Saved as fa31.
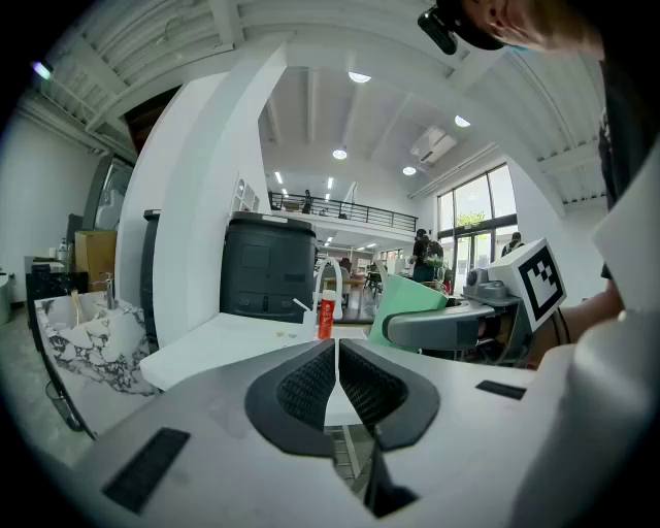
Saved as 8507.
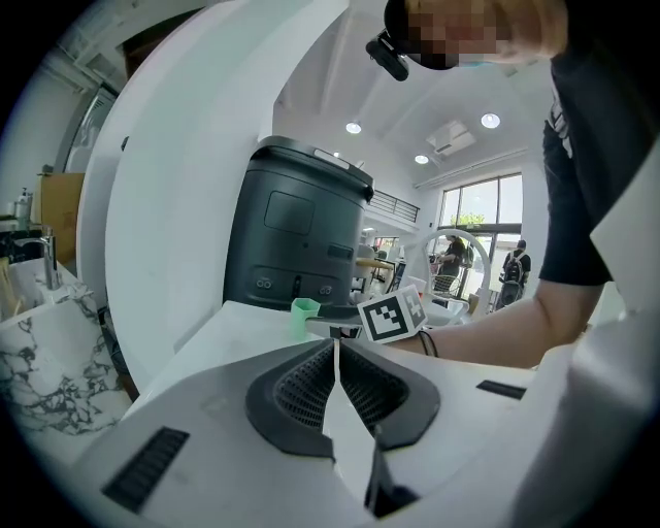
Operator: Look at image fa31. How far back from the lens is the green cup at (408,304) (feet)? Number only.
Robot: 0.4
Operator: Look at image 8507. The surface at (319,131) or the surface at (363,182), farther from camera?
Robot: surface at (319,131)
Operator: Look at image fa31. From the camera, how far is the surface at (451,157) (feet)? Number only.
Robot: 12.7
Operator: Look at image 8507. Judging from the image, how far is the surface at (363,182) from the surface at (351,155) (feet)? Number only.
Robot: 20.0
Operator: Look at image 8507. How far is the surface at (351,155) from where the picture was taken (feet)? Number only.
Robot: 17.3
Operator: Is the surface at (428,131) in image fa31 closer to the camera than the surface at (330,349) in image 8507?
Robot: No
